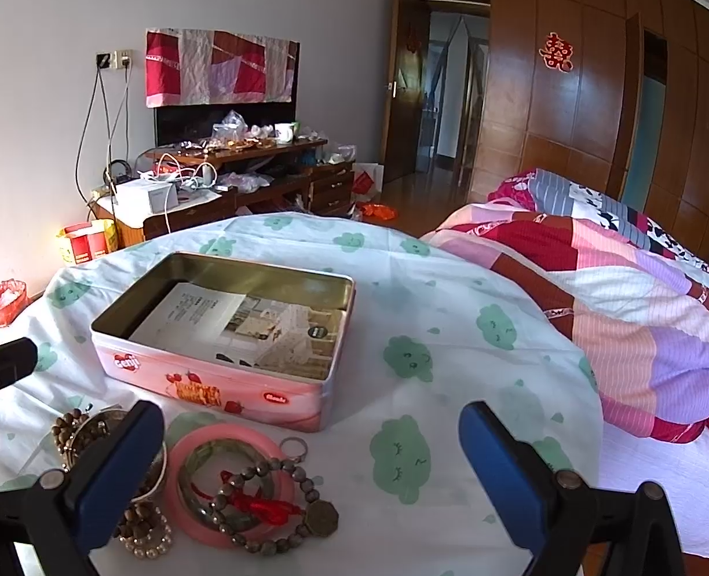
Is the gap between the camera and the spot at pixel (419,75) smaller than 2.5 m? Answer: no
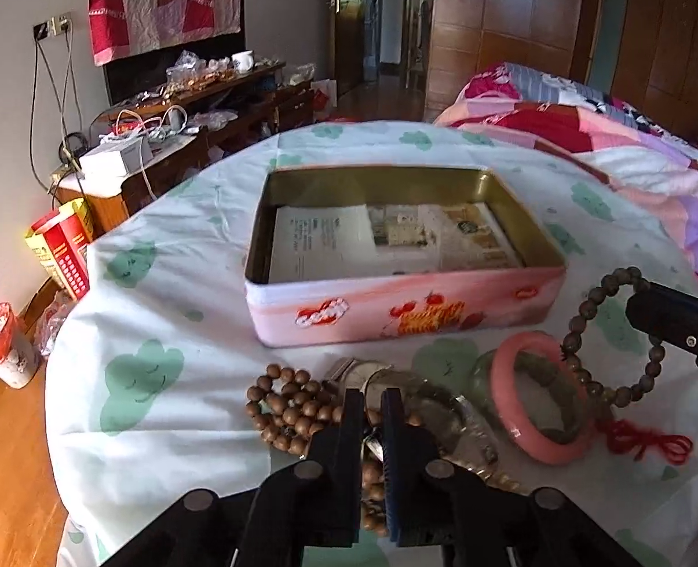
Is the gap between the camera and the spot at pixel (377,29) smaller than 6.3 m? Answer: yes
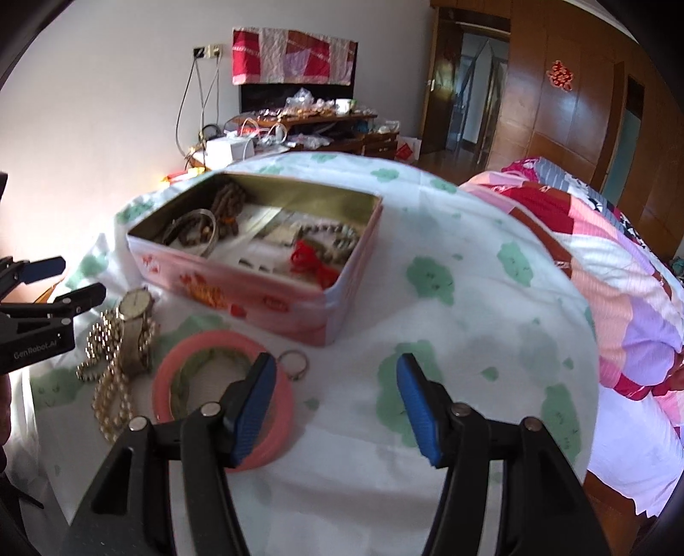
Is the gap between the camera and the spot at pixel (383,116) smaller than 0.9 m? Answer: no
